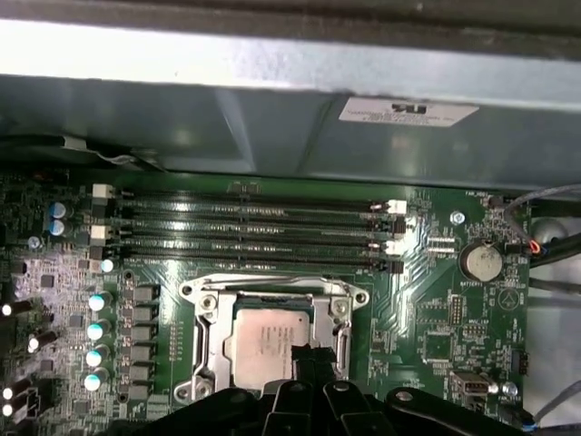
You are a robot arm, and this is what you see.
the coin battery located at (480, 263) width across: 0.023 meters
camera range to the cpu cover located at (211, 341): 0.188 meters
